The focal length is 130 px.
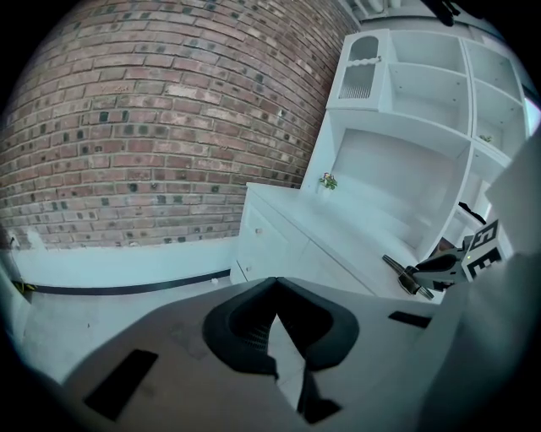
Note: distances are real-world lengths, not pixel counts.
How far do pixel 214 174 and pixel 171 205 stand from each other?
25.5cm

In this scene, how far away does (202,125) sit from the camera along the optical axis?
0.423m

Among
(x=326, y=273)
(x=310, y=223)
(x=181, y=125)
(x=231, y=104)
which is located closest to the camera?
(x=326, y=273)

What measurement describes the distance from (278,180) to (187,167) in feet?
1.708

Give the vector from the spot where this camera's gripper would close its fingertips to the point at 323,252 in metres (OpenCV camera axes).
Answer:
(0.103, 0.029, 0.160)

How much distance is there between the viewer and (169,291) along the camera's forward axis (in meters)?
0.624

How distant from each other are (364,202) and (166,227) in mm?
1169

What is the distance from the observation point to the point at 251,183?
55.8 centimetres

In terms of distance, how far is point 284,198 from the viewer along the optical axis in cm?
48.6

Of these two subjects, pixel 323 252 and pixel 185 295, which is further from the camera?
pixel 185 295

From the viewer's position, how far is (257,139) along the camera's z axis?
23.21 inches

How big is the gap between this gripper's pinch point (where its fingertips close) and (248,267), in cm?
53.9

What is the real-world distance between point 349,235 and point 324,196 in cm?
46.9

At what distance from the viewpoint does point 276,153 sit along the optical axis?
27.20 inches

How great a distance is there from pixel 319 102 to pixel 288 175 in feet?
1.802

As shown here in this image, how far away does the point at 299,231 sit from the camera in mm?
328

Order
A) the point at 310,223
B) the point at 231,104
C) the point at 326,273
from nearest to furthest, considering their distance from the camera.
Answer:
the point at 326,273, the point at 310,223, the point at 231,104

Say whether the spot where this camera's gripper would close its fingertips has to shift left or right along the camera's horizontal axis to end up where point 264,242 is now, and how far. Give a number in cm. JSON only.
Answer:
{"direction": "left", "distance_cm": 4.3}

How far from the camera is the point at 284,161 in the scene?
751mm

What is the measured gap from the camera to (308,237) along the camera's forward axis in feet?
1.000

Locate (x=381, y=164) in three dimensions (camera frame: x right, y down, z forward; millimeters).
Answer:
(672, -323, 623)

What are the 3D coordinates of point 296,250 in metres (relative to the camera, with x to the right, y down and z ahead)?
(0.063, 0.094, 0.341)

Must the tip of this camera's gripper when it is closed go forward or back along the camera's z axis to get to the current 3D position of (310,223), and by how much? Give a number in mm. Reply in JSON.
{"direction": "forward", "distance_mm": 231}

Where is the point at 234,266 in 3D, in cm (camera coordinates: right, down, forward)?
(-23.8, 31.0, 73.7)

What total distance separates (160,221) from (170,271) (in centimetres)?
33.4

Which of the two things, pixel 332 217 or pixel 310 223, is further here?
pixel 332 217

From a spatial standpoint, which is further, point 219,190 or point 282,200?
point 219,190
